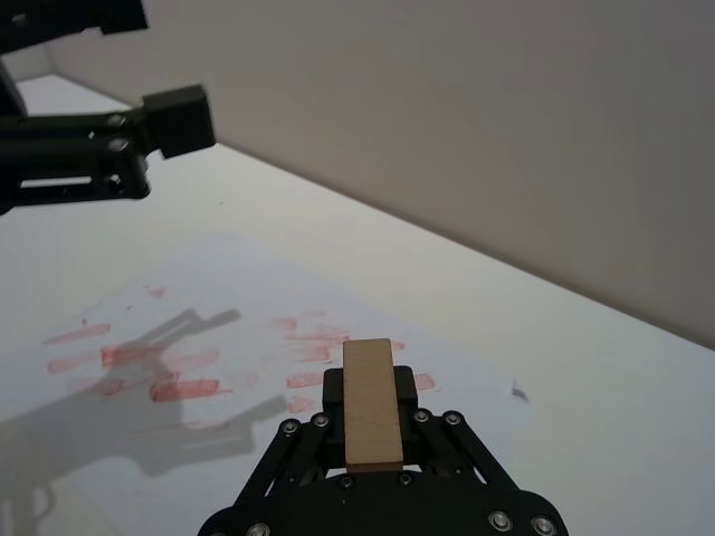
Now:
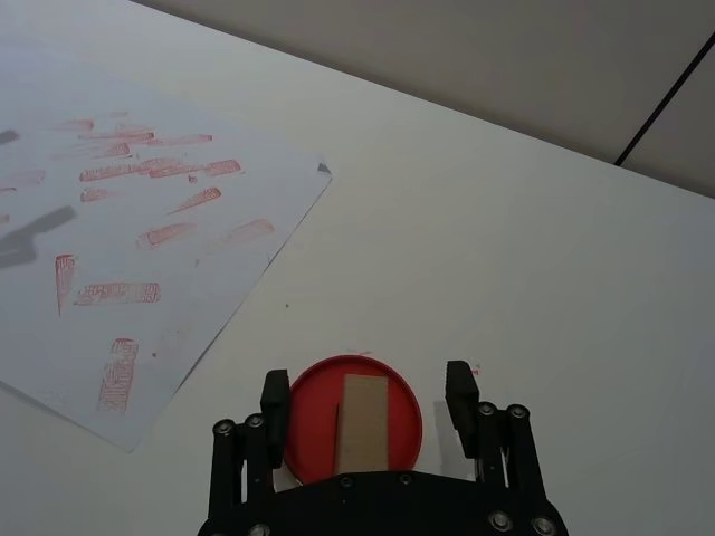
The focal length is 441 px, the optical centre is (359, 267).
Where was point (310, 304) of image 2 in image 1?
out of view
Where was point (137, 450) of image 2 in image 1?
out of view
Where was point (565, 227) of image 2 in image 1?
out of view
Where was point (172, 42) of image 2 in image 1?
[361, 242]
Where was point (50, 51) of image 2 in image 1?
[262, 248]
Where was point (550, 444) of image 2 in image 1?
out of view
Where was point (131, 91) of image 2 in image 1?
[329, 290]
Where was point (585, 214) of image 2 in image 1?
out of view
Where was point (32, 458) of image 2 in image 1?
out of view
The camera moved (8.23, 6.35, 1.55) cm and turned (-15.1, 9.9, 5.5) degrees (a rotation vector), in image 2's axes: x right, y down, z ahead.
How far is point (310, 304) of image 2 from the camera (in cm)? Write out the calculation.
Same point in image 1: out of view, so can't triangulate
Depth ≈ 25.6 cm
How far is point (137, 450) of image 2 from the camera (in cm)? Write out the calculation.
Same point in image 1: out of view, so can't triangulate
Depth ≈ 20.7 cm
